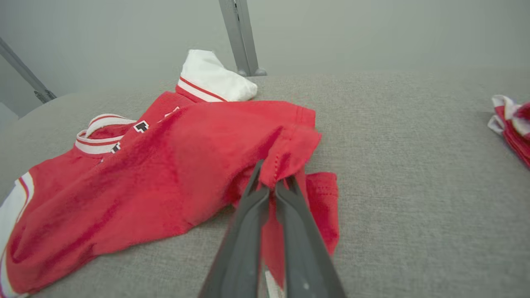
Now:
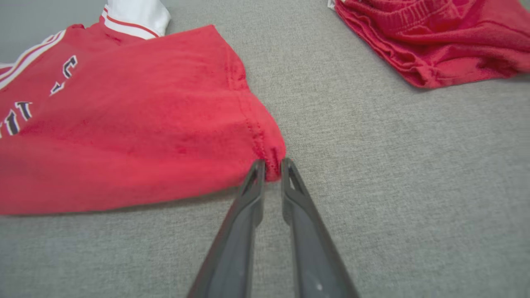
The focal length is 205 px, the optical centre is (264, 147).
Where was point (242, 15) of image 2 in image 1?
[378, 119]
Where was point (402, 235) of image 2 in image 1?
out of view
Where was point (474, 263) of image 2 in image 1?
out of view
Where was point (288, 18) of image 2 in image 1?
[441, 135]
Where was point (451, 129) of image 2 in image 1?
out of view
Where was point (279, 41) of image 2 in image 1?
[439, 172]
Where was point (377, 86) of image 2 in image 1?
out of view
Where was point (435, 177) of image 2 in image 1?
out of view
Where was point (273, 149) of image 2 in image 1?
moved
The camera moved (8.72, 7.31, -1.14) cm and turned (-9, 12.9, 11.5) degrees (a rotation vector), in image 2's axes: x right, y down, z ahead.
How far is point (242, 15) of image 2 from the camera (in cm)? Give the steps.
Match in image 1: (378, 119)
Lens distortion: small
Corrected for the turn = (378, 119) rotated by (9, -12.9, -11.5) degrees = (317, 72)
Disparity in x = 317 - 242 = 75 px
Pixels from centre = 317 - 264 = 53 px
Depth = (focal length · move right - pixels from centre · move ahead) / disparity = (205 · 8.72 - 53 · (-1.14)) / 75 = (1787.6 - (-60.42)) / 75 = 1848.02 / 75 = 24.6 cm
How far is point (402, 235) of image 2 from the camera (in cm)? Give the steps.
Match in image 1: out of view, so can't triangulate
Depth ≈ 11.1 cm
